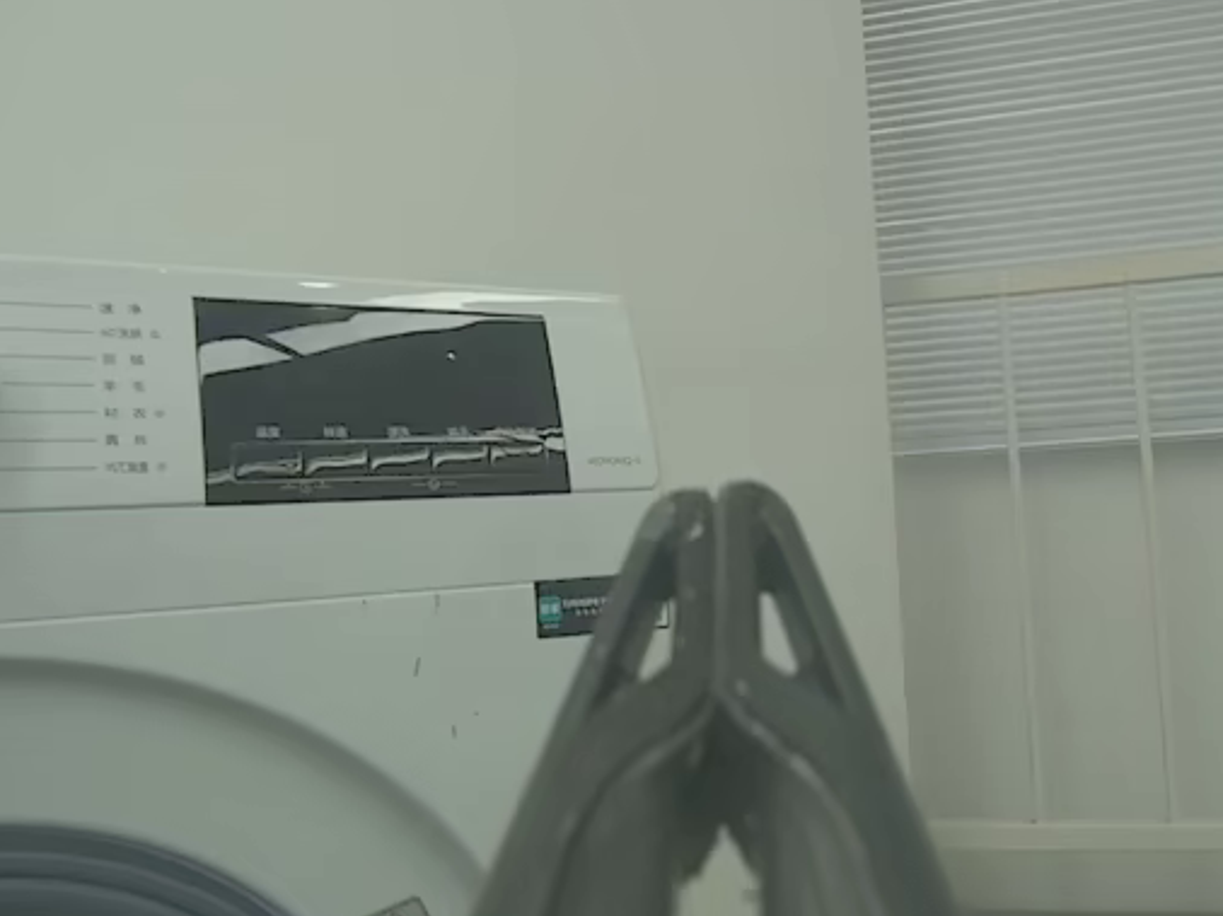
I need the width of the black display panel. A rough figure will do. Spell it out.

eight centimetres

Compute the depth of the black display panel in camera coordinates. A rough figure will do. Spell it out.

forty-nine centimetres

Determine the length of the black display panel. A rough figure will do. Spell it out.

fourteen centimetres

